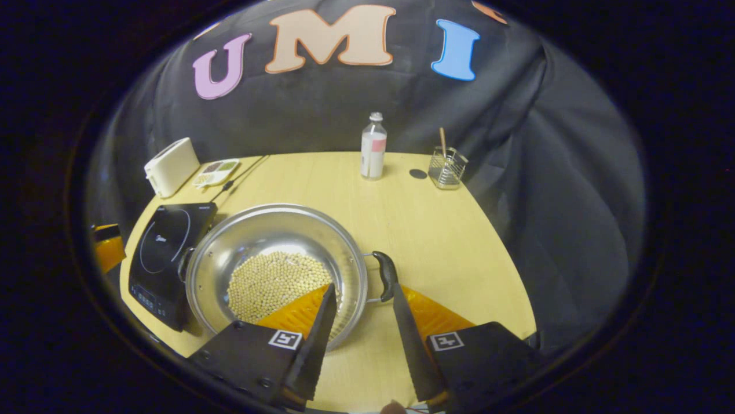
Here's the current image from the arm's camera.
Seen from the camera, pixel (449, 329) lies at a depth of 7.1 centimetres.
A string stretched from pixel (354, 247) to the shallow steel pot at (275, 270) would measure 16.0 centimetres.
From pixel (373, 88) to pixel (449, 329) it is 61.8 centimetres.
